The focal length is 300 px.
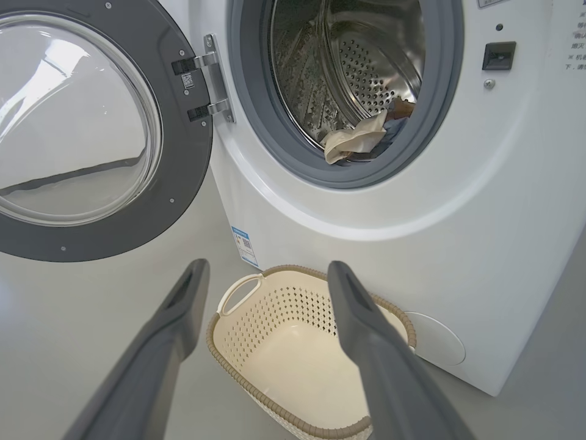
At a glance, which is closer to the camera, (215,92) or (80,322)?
(215,92)

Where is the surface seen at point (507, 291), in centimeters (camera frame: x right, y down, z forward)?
(23.8, 7.9, 35.0)

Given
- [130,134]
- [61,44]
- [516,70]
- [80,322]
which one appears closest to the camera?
[516,70]

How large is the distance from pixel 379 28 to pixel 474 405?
64.9 cm

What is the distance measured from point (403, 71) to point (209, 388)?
69.7cm

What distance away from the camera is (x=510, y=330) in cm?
37.1

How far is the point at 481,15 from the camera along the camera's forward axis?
261mm

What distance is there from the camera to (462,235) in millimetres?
353

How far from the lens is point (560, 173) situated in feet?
0.875

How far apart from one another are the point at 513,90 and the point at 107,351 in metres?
0.794

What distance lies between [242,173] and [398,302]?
1.156 feet

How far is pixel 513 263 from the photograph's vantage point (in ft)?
1.083

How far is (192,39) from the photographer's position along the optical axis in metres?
0.470

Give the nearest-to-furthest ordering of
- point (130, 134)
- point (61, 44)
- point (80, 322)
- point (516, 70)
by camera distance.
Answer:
1. point (516, 70)
2. point (61, 44)
3. point (130, 134)
4. point (80, 322)

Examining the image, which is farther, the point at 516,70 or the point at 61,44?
the point at 61,44

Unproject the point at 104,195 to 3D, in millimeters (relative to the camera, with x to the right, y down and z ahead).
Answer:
(-309, -40, 458)

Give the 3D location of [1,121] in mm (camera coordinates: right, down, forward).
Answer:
(-390, -133, 347)

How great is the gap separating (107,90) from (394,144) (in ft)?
1.302

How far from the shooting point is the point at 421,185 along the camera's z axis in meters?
0.375

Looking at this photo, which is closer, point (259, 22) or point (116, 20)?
point (116, 20)

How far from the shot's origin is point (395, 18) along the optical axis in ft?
1.797

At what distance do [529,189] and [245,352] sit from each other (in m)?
0.479

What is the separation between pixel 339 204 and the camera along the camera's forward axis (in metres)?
0.477
